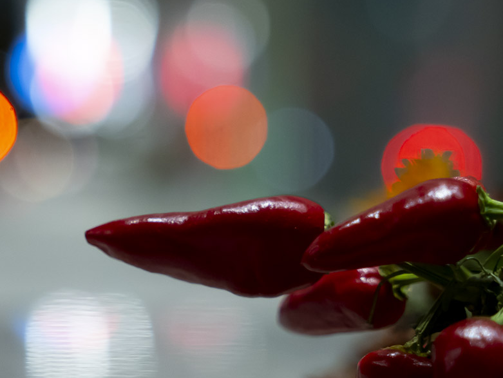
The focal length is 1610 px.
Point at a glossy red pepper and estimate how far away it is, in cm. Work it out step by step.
Pixel: (222, 242)
Edges: (86, 240), (321, 230)
Apparent size = sqrt((321 - 86)**2 + (240 - 230)**2) = 235 px
Physical size ~ 4.2 cm
Depth = focal length * physical size / apparent size = 1610 * 4.2 / 235 = 28.8 cm
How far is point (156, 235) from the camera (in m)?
0.287
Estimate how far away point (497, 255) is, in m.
0.274
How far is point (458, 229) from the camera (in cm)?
26.7
